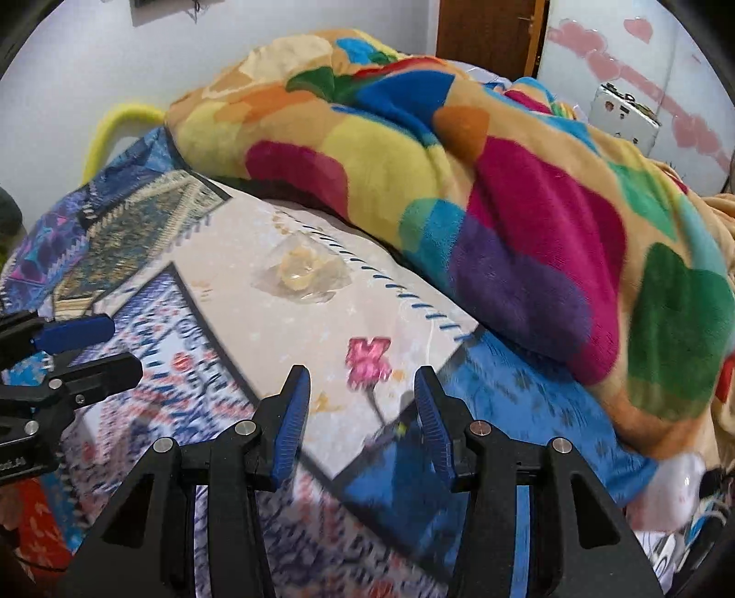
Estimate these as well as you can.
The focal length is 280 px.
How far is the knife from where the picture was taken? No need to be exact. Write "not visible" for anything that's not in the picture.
not visible
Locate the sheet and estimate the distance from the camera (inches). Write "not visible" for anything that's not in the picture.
(x=276, y=317), 6 in
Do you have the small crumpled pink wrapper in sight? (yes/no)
Yes.
